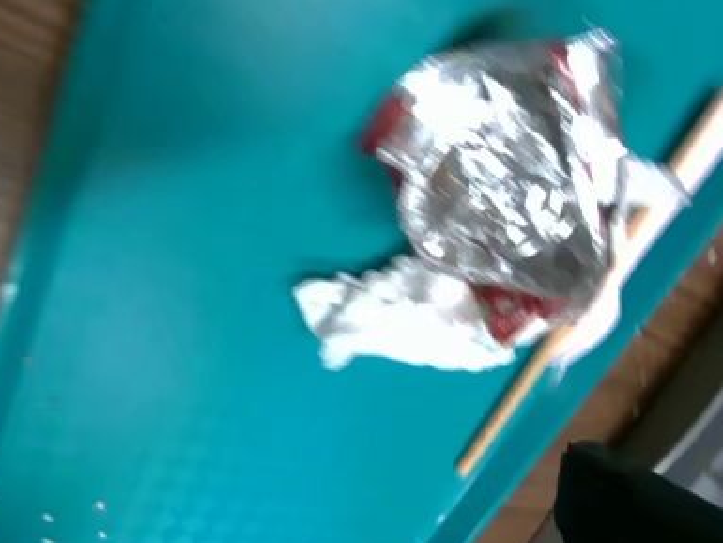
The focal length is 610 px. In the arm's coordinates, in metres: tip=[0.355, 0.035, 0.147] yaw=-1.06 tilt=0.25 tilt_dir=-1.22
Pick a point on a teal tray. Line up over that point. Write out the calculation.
Teal tray: at (199, 457)
Going straight down, the gripper lands at: (172, 145)
Offset right in the image ≈ 0.002 m
Offset up in the image ≈ -0.164 m
Image right, in the arm's axes = (cos(yaw), sin(yaw)) = (cos(-1.06), sin(-1.06)) = (0.489, -0.872)
Image up, in the arm's axes = (-sin(yaw), cos(yaw)) = (0.872, 0.489)
Move = offset right * image right + offset up * image up = 0.002 * (0.489, -0.872) + (-0.164) * (0.872, 0.489) = (-0.142, -0.082) m
Target = tip + move = (0.355, 0.035) + (-0.142, -0.082) = (0.213, -0.047) m
Length of the move = sqrt((-0.142)^2 + (-0.082)^2) = 0.164 m
Lined up before the move (within 0.02 m)? 0.164 >= 0.02, so no
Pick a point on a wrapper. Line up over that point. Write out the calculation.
Wrapper: at (494, 139)
Going straight down, the gripper lands at: (172, 145)
Offset right in the image ≈ 0.113 m
Offset up in the image ≈ 0.005 m
Image right, in the arm's axes = (cos(yaw), sin(yaw)) = (cos(-1.06), sin(-1.06)) = (0.489, -0.872)
Image up, in the arm's axes = (-sin(yaw), cos(yaw)) = (0.872, 0.489)
Move = offset right * image right + offset up * image up = 0.113 * (0.489, -0.872) + 0.005 * (0.872, 0.489) = (0.060, -0.096) m
Target = tip + move = (0.355, 0.035) + (0.060, -0.096) = (0.415, -0.061) m
Length of the move = sqrt(0.060^2 + (-0.096)^2) = 0.113 m
Lined up before the move (within 0.02 m)? 0.113 >= 0.02, so no
